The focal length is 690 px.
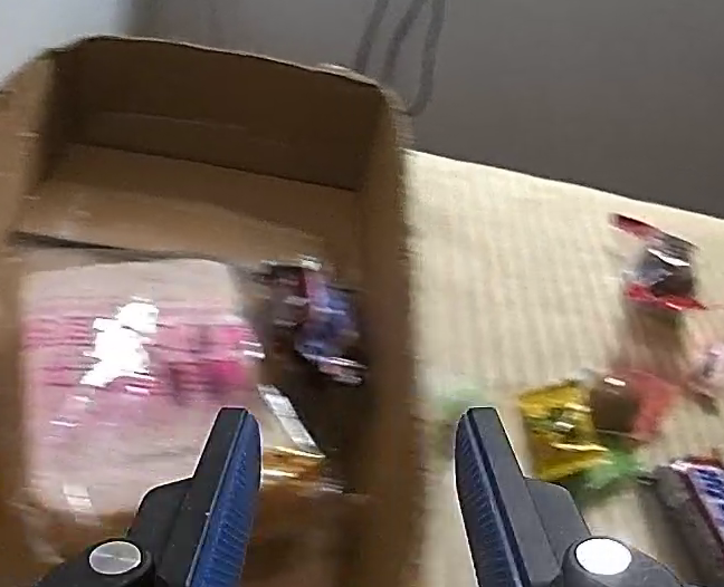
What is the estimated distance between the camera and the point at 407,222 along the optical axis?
0.24 m

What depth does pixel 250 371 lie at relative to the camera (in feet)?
0.69

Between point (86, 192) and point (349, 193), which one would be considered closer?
point (86, 192)

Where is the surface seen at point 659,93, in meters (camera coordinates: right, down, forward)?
(0.331, -0.218, 0.689)

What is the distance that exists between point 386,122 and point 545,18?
42.6 cm

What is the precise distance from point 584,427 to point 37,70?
0.925 feet

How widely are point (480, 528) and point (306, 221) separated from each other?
24.3 cm

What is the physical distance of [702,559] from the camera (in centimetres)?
22.0

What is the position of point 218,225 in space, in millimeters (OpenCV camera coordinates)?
(-64, -30, 302)

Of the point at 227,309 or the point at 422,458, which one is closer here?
the point at 422,458

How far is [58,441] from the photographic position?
0.17 m

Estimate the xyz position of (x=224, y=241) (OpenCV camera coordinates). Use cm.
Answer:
(-6.0, -2.2, 29.6)

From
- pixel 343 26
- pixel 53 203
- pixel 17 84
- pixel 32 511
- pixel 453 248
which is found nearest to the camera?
pixel 32 511

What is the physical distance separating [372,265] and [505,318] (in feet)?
0.23

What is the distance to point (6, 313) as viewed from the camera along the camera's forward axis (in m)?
0.24

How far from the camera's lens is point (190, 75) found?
0.31 meters

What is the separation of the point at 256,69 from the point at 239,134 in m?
0.04

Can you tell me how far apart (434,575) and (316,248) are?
154 millimetres

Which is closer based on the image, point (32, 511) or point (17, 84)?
point (32, 511)

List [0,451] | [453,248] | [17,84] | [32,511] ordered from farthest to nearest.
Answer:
[453,248] > [17,84] > [0,451] > [32,511]

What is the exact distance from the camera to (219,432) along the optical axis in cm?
11.2

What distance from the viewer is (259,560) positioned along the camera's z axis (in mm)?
198

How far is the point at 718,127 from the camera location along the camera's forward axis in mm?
716
